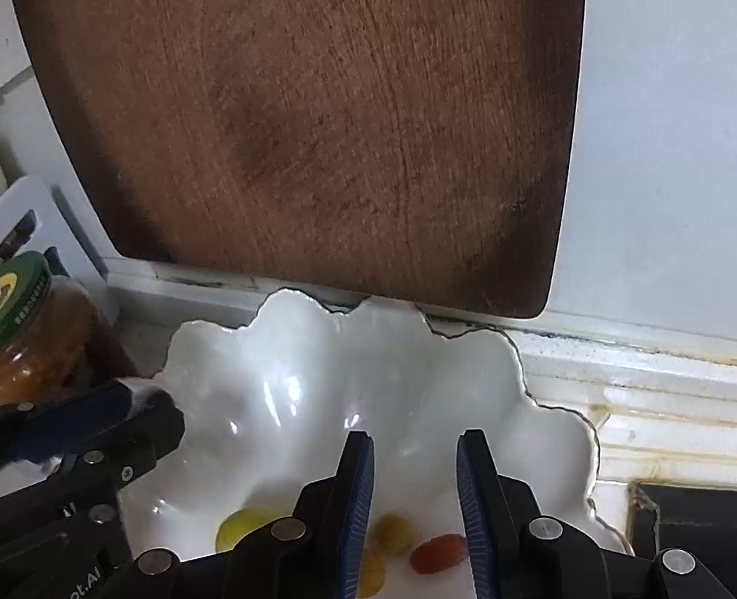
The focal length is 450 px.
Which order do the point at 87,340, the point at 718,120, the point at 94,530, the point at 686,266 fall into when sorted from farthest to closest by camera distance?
1. the point at 87,340
2. the point at 686,266
3. the point at 718,120
4. the point at 94,530

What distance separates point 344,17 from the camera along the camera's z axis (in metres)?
0.122

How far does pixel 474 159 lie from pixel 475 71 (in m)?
0.032

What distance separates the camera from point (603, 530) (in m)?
0.144

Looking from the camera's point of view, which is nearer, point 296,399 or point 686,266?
point 686,266

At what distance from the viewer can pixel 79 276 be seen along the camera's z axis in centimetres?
32.7

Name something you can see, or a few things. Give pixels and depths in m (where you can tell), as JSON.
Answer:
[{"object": "yellow-green fruit", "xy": [239, 528]}, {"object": "red fruit", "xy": [439, 552], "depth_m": 0.189}, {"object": "brownish fruit", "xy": [392, 533], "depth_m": 0.212}]

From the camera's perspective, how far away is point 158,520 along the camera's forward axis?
0.737 ft

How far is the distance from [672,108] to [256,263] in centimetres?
20.1

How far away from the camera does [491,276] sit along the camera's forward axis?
175 mm

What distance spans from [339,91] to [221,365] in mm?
173

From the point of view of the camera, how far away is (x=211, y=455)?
24.9cm

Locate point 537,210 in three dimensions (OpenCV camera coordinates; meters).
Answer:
(0.058, -0.031, 0.146)

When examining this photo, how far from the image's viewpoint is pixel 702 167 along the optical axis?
5.41 inches

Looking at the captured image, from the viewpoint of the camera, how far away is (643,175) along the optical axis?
153mm

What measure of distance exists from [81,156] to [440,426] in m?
0.260

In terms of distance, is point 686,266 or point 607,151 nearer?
point 607,151

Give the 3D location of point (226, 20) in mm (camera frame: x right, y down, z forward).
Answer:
(-54, -100, 134)
